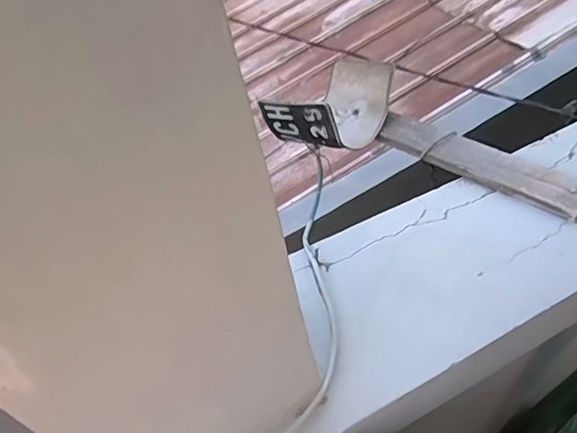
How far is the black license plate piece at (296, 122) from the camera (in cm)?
65.3
